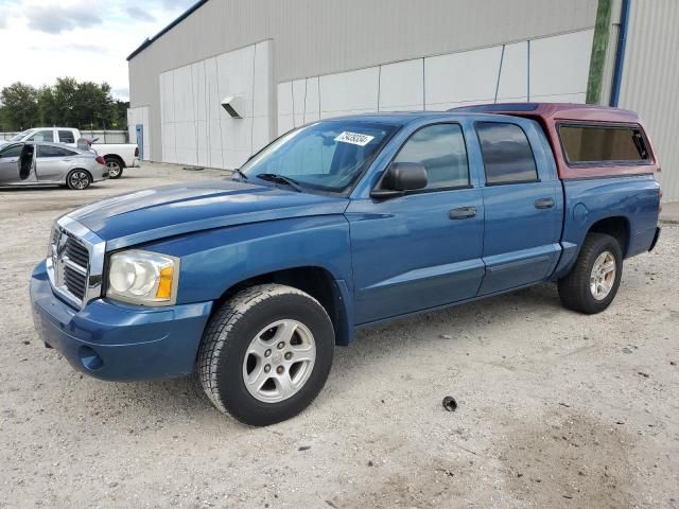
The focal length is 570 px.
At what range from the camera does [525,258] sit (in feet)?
14.4

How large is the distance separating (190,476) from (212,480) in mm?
119

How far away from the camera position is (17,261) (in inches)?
278

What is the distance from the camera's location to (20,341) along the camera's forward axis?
436 centimetres

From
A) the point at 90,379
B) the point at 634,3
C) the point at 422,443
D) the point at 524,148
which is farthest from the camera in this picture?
the point at 634,3

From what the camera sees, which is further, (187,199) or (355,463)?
(187,199)

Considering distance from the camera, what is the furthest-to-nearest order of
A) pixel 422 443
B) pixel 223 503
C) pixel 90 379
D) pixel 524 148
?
pixel 524 148
pixel 90 379
pixel 422 443
pixel 223 503

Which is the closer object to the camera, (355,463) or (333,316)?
(355,463)

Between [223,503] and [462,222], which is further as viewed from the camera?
[462,222]

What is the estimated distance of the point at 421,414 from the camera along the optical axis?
3.37 m

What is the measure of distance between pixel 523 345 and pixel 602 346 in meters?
0.62

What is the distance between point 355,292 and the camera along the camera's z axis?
346 cm

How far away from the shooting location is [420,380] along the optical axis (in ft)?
12.5

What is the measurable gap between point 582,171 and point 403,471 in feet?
10.6

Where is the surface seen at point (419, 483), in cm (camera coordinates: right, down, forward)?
(38, 109, 271)

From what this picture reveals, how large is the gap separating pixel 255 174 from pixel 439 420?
2.16m

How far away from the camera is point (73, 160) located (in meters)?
15.9

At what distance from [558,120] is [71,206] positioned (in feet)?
35.5

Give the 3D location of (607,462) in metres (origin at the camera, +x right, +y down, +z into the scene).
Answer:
(1.36, 1.06, 2.90)

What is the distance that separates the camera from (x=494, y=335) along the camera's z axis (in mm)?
4672

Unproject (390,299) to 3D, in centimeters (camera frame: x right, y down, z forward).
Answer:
(33, 29, 365)

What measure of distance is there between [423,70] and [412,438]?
13179mm

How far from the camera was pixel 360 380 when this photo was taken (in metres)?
3.82
